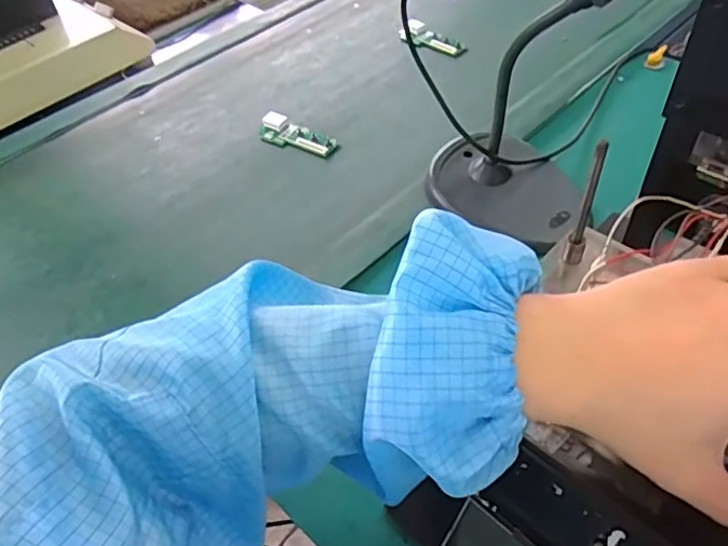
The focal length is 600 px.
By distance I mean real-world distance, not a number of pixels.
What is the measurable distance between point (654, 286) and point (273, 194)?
43.5 centimetres

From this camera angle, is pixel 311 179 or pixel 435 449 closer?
pixel 435 449

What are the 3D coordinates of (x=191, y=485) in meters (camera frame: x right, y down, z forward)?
(-0.072, 0.089, 0.252)

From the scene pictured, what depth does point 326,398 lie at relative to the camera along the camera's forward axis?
24.5 cm

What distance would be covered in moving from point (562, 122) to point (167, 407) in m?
0.561

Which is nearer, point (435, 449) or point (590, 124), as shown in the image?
point (435, 449)

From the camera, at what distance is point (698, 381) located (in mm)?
231

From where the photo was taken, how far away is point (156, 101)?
0.767 meters

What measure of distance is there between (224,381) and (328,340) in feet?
0.148

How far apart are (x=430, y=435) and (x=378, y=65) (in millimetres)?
651

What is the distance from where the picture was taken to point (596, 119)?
0.664 meters

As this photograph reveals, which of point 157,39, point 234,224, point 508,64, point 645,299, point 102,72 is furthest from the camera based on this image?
point 157,39

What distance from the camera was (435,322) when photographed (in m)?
0.224

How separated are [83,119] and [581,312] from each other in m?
0.711

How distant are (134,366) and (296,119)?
51.2cm

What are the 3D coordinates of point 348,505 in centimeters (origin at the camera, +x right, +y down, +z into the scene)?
(-1.0, 14.9, 38.8)

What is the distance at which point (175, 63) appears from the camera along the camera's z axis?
869mm

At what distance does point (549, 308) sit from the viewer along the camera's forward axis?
9.82 inches

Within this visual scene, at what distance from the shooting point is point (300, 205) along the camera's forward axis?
0.617 metres

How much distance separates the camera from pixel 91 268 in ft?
1.882

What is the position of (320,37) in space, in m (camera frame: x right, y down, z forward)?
(-0.062, -0.335, 0.859)

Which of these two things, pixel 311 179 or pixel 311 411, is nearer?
pixel 311 411

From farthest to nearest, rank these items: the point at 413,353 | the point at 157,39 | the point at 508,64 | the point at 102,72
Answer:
the point at 157,39, the point at 102,72, the point at 508,64, the point at 413,353
